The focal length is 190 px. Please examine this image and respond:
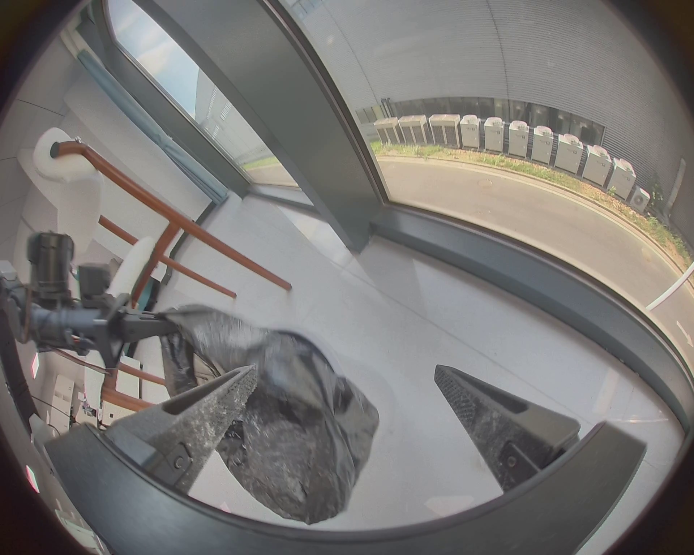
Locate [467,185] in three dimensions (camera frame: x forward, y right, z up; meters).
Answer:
(0.298, 0.232, 0.177)

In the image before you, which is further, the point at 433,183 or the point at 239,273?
the point at 239,273

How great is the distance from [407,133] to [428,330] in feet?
1.276

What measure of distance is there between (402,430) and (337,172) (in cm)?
53.7

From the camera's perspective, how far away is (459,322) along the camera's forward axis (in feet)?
1.098

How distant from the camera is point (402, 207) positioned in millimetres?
471

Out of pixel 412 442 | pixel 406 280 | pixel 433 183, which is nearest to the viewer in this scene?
pixel 412 442

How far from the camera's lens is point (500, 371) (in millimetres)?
257

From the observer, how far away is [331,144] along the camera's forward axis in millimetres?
333

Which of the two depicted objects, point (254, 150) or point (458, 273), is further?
point (254, 150)

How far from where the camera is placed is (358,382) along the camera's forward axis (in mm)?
372

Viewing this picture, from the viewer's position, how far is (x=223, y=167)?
4.065 ft

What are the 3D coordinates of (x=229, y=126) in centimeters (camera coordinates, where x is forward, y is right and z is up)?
(73.9, -62.8, 81.6)

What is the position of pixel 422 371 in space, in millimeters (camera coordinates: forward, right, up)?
(326, 149, -182)

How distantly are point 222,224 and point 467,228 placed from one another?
5.804ft

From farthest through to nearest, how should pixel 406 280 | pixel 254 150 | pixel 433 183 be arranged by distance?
1. pixel 254 150
2. pixel 406 280
3. pixel 433 183

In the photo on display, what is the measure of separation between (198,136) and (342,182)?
1.555 m

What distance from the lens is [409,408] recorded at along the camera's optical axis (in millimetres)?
302

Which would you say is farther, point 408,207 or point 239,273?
point 239,273

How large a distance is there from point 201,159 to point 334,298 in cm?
161.3

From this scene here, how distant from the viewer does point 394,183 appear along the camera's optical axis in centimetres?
43.9

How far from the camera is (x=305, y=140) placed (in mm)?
297

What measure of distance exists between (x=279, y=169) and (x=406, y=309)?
0.888m
